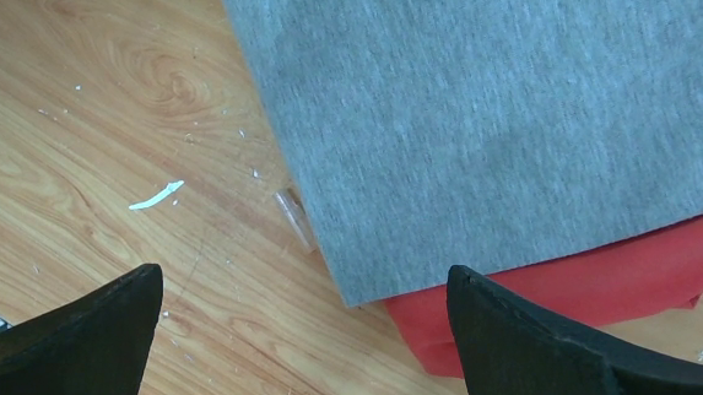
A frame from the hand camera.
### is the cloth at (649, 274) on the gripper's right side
Yes.

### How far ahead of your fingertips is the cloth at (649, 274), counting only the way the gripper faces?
The gripper's remaining advance to be level with the cloth at (649, 274) is 15 mm.

